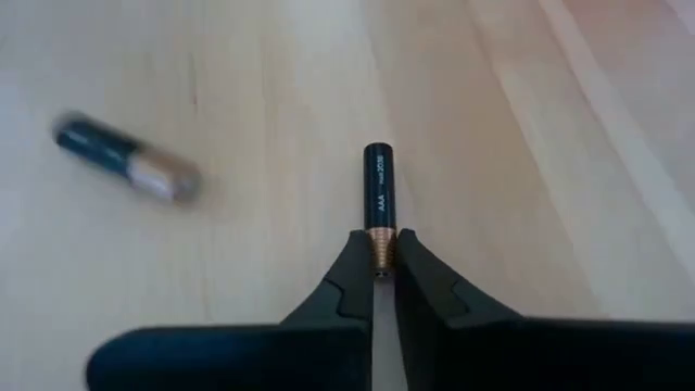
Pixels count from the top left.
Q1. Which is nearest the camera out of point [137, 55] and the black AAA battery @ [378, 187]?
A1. black AAA battery @ [378, 187]

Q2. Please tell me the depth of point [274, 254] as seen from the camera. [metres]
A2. 0.109

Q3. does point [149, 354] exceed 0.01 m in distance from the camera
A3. yes

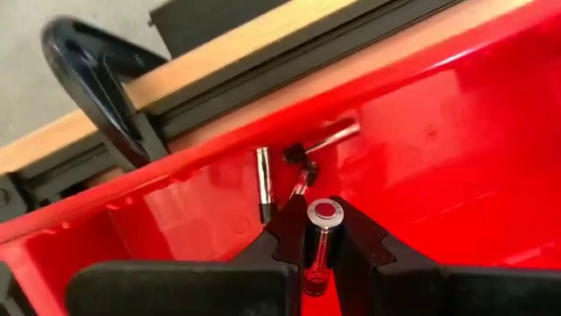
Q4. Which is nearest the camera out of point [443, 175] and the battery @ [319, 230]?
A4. battery @ [319, 230]

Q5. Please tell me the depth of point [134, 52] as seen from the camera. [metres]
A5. 0.180

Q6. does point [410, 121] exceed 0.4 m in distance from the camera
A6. no

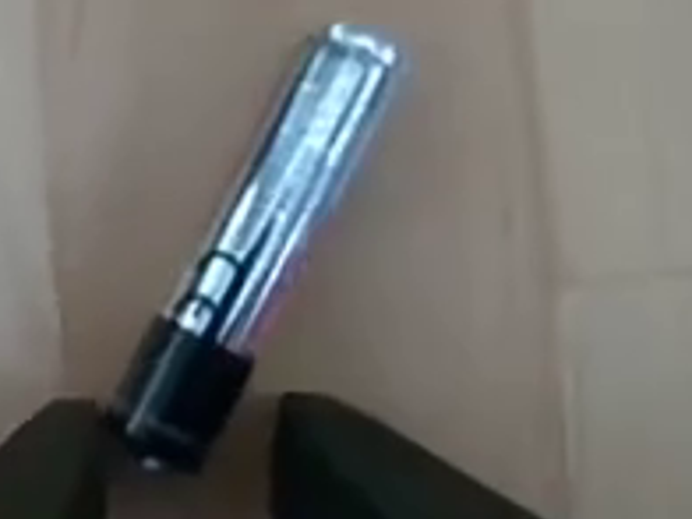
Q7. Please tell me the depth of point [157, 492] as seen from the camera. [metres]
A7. 0.098

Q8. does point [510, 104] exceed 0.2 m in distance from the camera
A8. no

